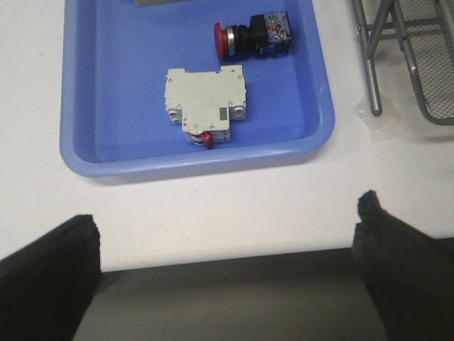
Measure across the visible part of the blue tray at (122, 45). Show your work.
Physical size: about 26.1 cm
Edge pixels: (62, 88), (328, 88)
Size in pixels = 328 - 62 = 266 px
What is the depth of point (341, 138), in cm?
35.1
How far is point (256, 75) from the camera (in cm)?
37.3
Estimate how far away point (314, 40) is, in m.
0.349
